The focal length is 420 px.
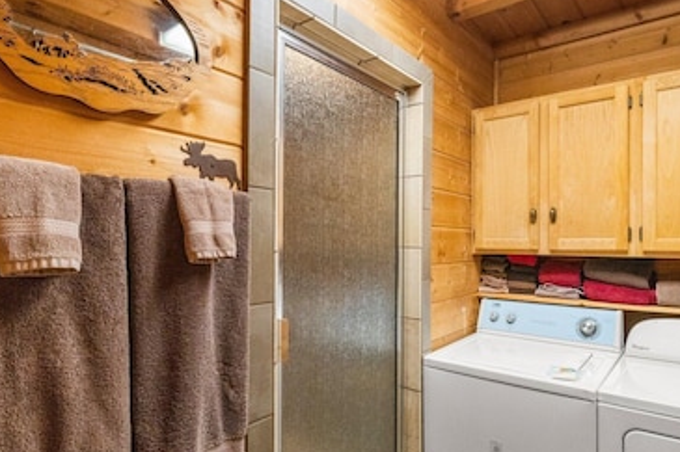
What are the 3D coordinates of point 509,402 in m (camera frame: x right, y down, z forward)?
(0.67, 0.70, 1.50)

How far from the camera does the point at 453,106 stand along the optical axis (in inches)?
83.2

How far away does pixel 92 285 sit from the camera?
2.68 ft

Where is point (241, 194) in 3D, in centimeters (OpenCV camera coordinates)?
(-22, -7, 106)

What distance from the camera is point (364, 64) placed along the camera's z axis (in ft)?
5.64

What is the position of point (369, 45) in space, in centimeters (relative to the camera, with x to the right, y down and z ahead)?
(13, -67, 161)

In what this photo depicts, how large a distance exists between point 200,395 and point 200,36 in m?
0.84

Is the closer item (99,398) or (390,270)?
(99,398)

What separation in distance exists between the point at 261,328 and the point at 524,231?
140 centimetres

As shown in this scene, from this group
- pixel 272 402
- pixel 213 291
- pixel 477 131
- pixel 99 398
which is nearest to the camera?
pixel 99 398

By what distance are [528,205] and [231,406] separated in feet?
5.34

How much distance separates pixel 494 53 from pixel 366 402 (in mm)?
2133

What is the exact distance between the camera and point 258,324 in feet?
3.96

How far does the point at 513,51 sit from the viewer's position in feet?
7.90

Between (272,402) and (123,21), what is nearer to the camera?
(123,21)

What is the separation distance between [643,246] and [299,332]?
1486mm

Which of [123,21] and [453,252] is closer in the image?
[123,21]

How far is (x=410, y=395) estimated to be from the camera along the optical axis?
1.84 meters

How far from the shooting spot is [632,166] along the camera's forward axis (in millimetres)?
1666

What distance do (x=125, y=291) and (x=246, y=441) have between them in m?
0.58

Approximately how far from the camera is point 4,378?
731mm

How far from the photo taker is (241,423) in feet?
3.33

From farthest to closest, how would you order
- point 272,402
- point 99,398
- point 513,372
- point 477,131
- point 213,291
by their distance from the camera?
point 477,131 → point 513,372 → point 272,402 → point 213,291 → point 99,398
